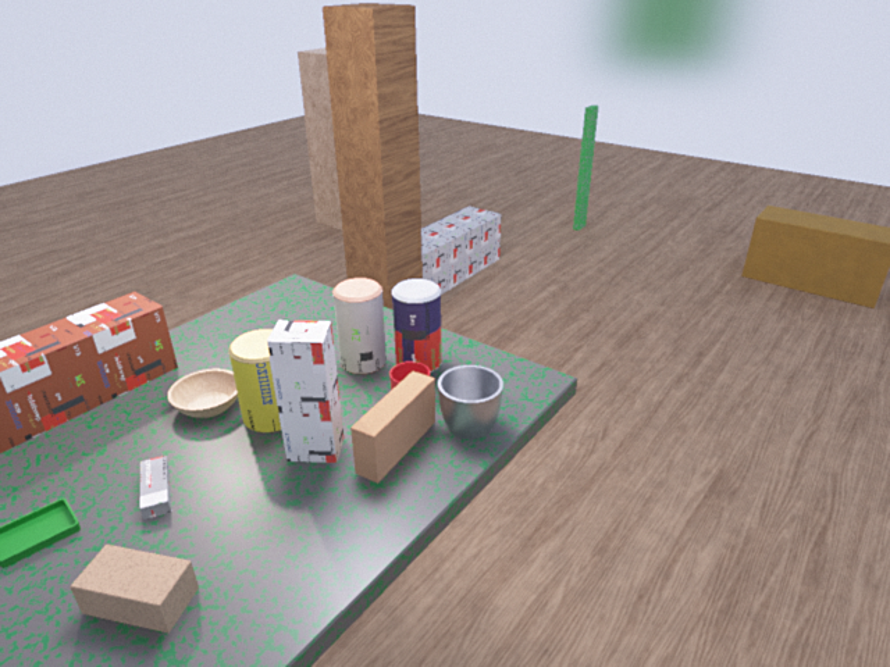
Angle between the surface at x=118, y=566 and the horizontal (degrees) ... 0
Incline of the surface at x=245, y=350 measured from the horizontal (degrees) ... 2
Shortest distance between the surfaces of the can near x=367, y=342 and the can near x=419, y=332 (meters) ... 0.014
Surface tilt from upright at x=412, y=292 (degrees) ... 88
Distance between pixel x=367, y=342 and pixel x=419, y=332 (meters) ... 0.073
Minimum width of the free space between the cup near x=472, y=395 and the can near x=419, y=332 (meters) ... 0.084
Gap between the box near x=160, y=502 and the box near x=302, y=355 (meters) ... 0.128
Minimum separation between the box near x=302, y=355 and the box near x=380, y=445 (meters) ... 0.030
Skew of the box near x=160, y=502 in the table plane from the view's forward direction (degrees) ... 22
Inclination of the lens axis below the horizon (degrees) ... 30
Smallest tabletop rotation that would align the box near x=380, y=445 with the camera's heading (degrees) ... 30
